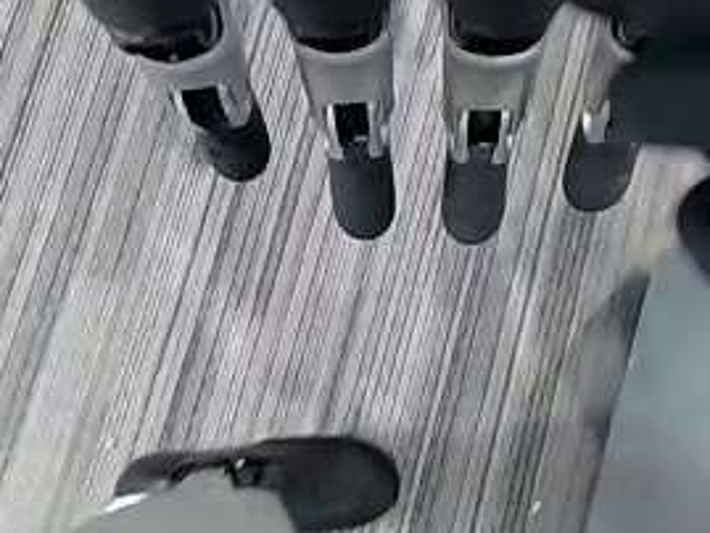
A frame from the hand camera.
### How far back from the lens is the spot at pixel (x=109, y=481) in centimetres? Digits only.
54.2

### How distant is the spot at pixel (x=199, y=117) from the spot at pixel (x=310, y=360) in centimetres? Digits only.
42.3

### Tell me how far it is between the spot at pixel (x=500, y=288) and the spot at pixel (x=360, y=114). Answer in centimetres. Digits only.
45.0

